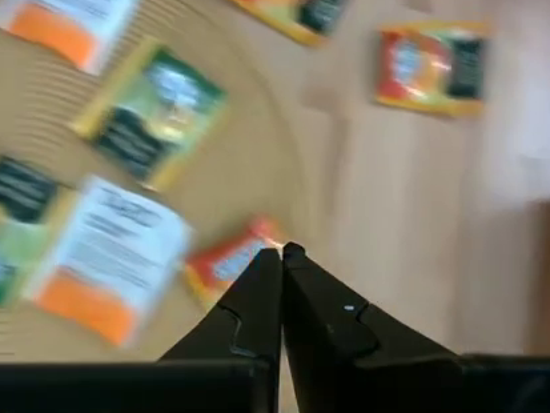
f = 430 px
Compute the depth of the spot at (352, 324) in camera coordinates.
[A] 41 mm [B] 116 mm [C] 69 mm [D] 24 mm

C

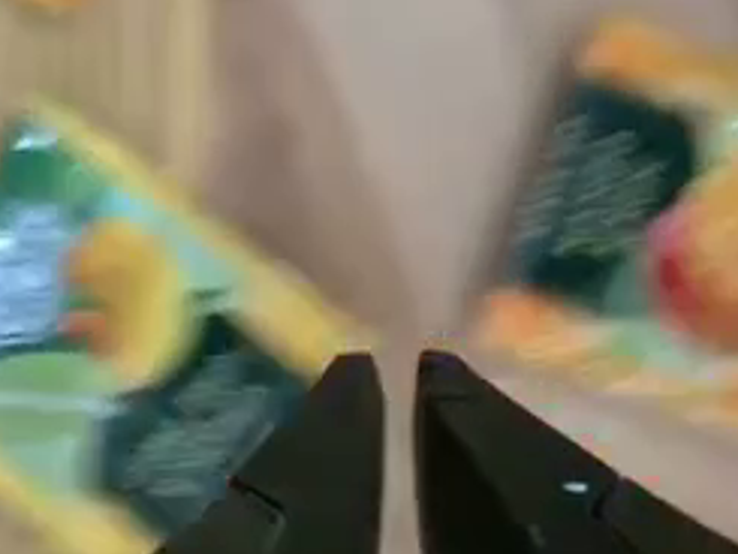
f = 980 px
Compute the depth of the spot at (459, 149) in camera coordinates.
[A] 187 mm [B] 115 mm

A

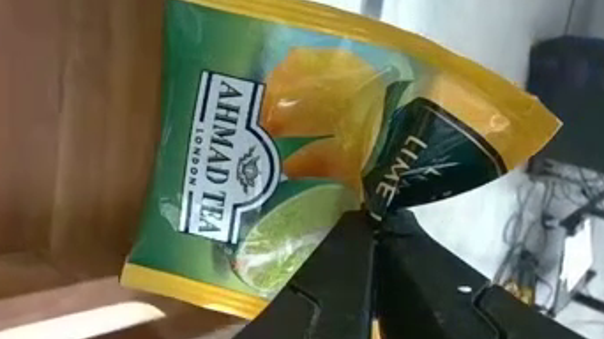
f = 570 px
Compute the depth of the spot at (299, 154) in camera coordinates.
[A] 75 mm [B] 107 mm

B

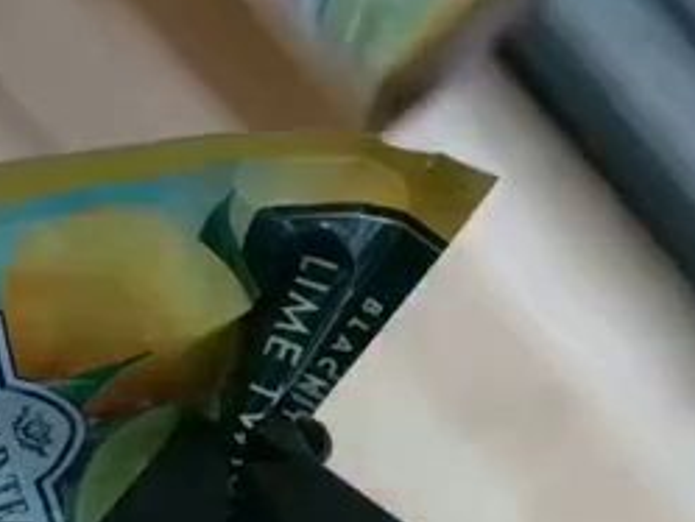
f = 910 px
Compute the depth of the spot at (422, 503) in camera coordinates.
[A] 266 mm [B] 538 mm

A

